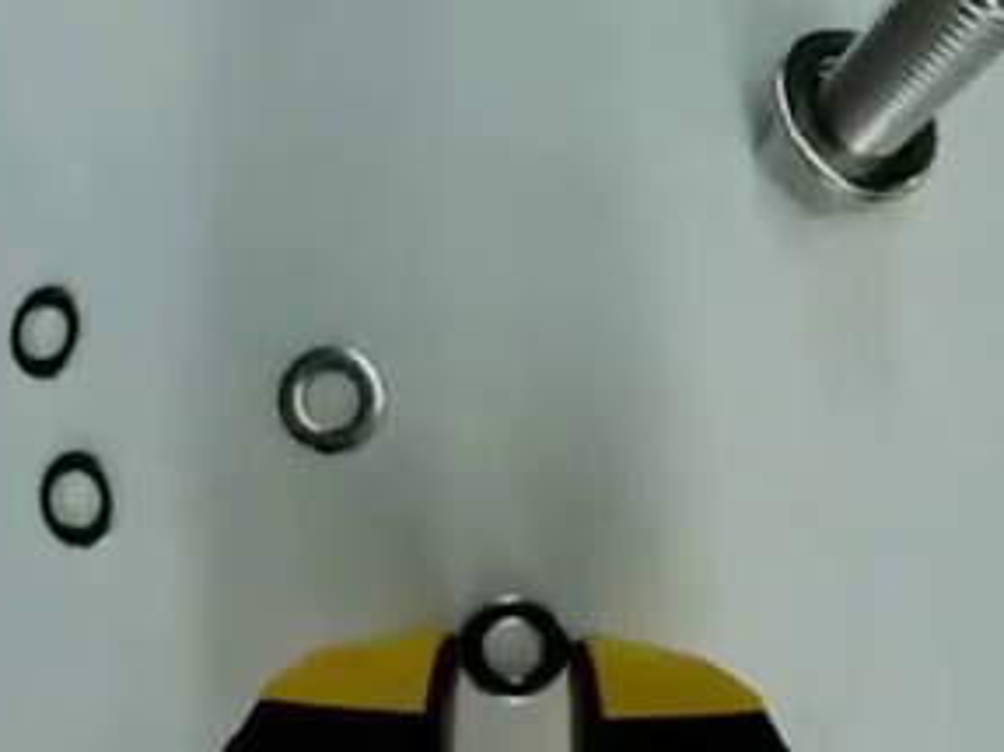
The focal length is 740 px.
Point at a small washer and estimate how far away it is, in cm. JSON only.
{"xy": [334, 358], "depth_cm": 13.5}
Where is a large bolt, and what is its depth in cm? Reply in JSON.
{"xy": [855, 96], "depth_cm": 11.3}
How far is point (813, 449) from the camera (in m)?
0.131
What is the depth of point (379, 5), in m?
0.151
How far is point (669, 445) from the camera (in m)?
0.131
